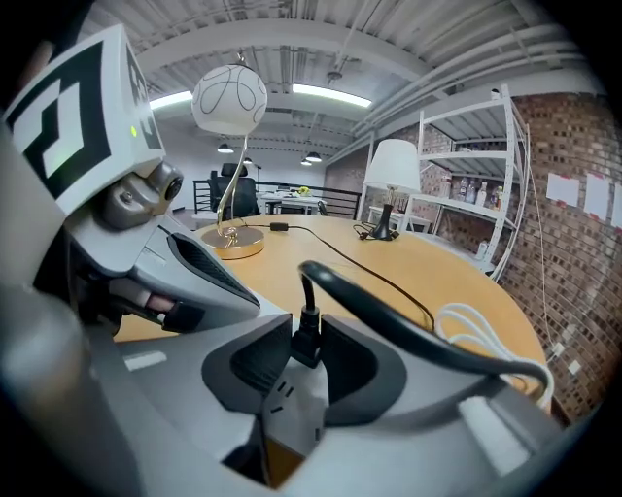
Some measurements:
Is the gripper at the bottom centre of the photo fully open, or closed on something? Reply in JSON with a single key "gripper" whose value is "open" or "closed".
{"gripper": "closed"}
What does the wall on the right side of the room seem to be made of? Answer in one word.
Brick
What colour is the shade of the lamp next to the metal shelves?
White
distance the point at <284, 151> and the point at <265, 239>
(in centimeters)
531.5 cm
